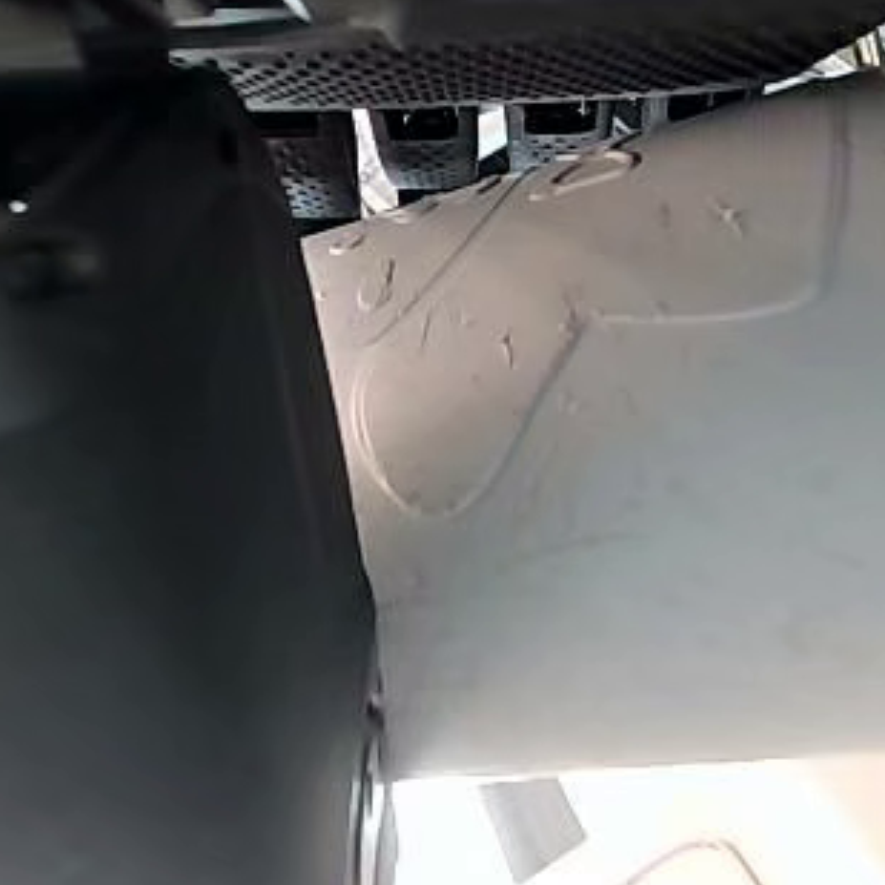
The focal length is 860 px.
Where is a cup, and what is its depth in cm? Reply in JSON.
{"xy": [697, 465], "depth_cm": 8.1}
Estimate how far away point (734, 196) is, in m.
0.085
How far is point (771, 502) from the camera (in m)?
0.079
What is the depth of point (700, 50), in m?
0.074
